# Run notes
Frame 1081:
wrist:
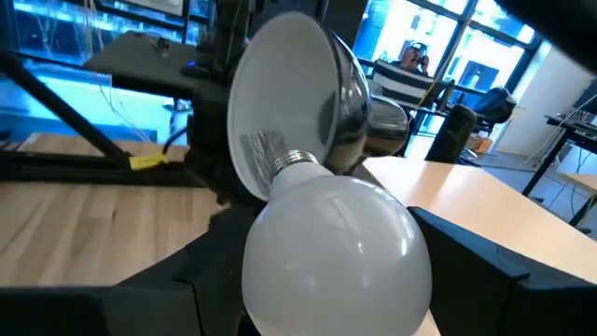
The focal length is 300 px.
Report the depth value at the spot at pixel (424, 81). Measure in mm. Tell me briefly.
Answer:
Roughly 2399 mm from the viewpoint.
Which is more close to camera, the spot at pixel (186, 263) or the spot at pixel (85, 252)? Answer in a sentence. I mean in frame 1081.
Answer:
The spot at pixel (186, 263) is nearer the lens.
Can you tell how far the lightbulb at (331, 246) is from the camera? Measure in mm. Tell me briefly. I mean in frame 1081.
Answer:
Somewhere near 73 mm.
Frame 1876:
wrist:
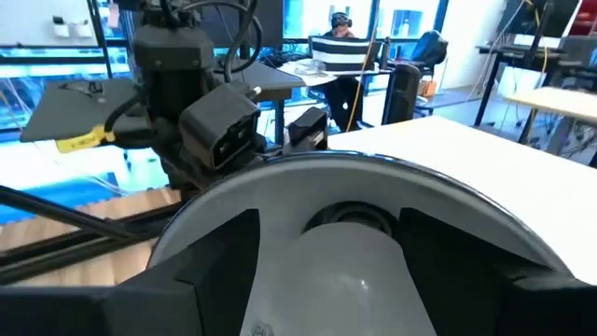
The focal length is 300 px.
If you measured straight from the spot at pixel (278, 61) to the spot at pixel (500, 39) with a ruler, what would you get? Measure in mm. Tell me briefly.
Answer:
Best guess: 2023 mm.
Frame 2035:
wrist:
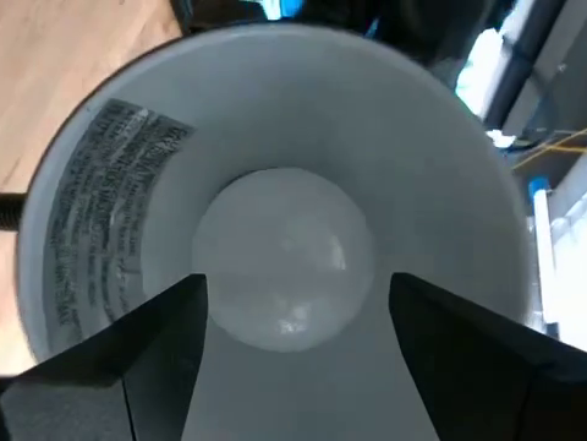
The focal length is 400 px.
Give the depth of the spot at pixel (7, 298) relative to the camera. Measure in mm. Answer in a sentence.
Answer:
That's 373 mm.
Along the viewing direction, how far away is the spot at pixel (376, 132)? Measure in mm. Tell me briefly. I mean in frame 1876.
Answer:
Looks like 1233 mm.
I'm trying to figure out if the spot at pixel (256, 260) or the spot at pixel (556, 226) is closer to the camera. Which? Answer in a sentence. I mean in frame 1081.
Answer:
The spot at pixel (256, 260) sits closer.
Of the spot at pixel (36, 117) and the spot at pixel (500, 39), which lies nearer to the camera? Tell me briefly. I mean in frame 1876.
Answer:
The spot at pixel (36, 117), I think.
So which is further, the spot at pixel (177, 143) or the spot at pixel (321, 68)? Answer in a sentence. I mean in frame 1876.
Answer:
The more distant is the spot at pixel (321, 68).
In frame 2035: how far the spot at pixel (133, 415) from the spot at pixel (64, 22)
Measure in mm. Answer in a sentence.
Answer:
They're about 471 mm apart.
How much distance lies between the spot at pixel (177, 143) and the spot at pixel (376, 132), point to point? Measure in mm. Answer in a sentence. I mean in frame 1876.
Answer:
It comes to 1061 mm.
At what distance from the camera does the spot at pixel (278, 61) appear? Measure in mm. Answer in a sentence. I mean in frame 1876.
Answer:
I'd say 2634 mm.
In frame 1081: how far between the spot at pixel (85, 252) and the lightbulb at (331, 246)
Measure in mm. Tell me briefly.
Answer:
approx 486 mm
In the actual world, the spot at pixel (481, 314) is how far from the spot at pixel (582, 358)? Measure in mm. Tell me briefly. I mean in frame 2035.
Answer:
About 18 mm apart.
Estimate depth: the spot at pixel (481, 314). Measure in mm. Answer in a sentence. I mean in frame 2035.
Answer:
That's 80 mm.
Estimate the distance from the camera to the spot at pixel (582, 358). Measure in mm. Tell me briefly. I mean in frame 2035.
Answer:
Roughly 65 mm.
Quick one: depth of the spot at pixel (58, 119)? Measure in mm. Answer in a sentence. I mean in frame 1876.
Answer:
I'd estimate 811 mm.
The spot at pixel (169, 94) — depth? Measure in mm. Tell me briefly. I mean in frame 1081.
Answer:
Approximately 856 mm.
